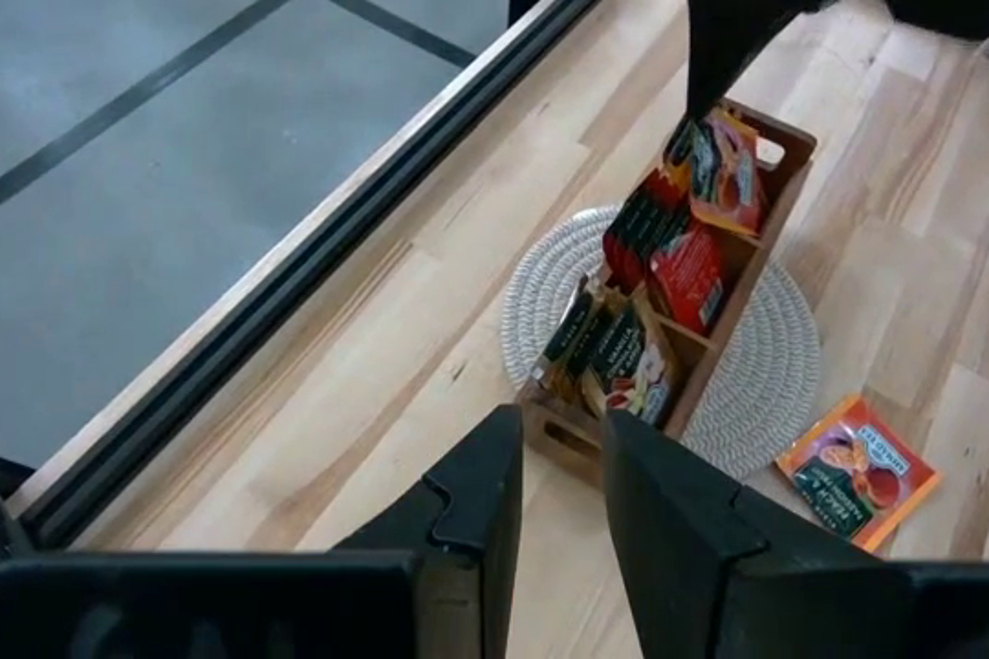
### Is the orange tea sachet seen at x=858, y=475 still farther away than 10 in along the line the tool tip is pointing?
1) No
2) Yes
1

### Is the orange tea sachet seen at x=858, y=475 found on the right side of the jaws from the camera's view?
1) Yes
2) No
1

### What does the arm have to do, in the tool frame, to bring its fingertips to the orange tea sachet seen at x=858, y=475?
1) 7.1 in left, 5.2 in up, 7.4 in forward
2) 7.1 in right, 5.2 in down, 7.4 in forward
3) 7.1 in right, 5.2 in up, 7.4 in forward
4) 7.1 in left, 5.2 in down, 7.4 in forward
2

